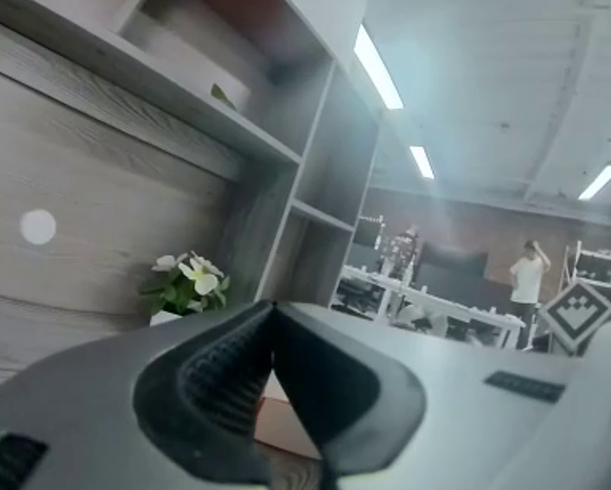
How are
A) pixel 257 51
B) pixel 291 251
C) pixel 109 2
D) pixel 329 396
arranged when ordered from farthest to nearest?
pixel 291 251 > pixel 257 51 > pixel 109 2 > pixel 329 396

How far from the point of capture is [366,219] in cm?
262.6

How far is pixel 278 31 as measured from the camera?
0.304m

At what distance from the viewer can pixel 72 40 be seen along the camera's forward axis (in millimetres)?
112

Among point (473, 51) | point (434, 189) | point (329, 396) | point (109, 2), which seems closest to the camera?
point (329, 396)

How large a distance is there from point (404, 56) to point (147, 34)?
2.568 meters

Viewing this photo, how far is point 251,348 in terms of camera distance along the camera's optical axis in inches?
4.04

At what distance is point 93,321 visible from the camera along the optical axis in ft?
0.977

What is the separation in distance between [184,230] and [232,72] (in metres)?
0.299

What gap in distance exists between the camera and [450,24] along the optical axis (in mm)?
1344

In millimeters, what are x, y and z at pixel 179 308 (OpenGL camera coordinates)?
(-170, -95, -312)

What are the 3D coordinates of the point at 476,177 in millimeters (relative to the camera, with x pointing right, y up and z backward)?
(3231, 1087, -4025)

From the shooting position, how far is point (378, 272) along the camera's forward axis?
2.522m

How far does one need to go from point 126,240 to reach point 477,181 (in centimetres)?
531.7

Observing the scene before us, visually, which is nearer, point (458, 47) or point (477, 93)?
point (458, 47)

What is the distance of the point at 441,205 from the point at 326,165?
4.999 meters

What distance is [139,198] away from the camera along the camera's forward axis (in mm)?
303

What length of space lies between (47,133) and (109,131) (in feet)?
0.275

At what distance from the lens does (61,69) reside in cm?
14.7

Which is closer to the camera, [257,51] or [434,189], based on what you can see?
[257,51]

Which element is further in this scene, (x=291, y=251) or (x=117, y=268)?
(x=291, y=251)

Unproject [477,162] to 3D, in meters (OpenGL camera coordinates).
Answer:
(2.859, 1.196, -3.443)

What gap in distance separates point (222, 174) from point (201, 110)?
0.156 metres
